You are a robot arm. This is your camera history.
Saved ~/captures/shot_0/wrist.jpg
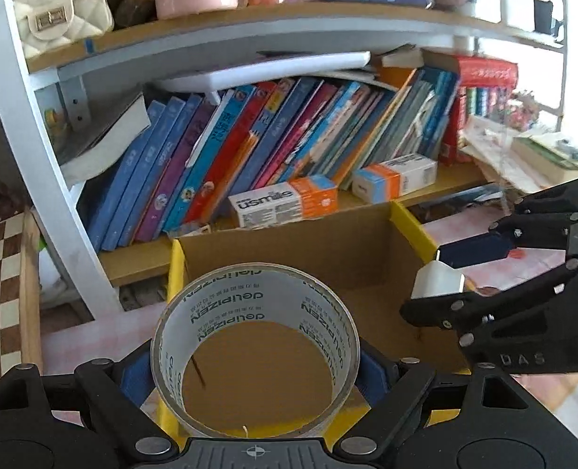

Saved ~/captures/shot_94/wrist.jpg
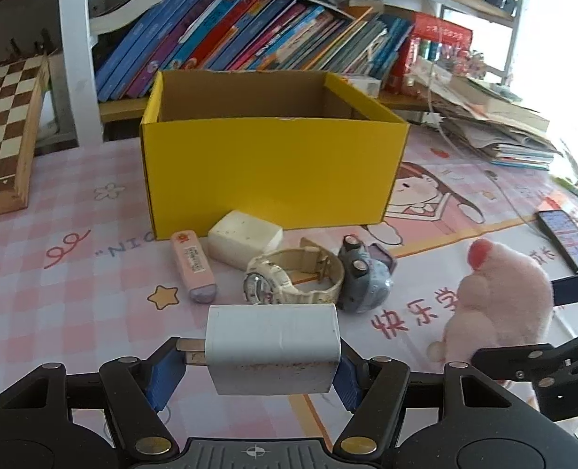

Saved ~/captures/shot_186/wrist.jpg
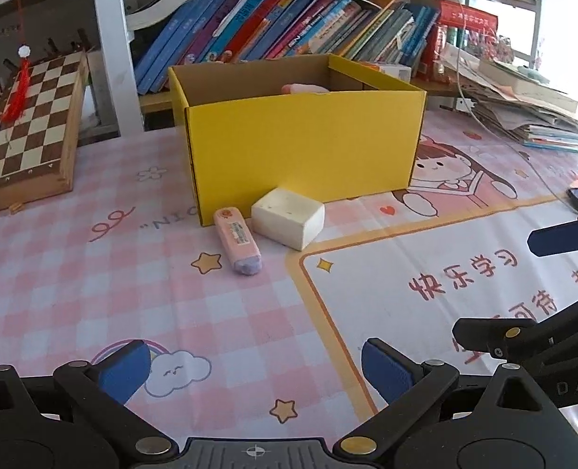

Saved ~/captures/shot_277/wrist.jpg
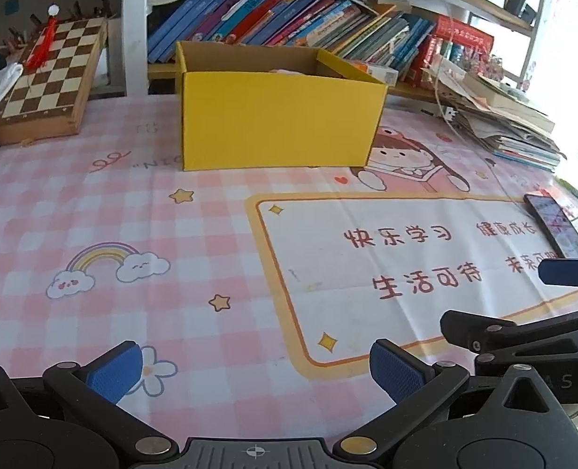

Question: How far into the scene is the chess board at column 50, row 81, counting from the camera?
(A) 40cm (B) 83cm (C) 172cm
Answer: A

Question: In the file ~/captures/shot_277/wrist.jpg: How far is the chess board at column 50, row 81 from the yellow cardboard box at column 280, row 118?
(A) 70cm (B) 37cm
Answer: B

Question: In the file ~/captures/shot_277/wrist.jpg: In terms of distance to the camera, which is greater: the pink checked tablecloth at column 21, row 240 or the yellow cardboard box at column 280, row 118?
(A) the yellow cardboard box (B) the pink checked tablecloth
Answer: A

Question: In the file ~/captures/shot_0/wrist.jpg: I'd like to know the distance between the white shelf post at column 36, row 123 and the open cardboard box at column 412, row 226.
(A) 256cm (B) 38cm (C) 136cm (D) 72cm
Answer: B

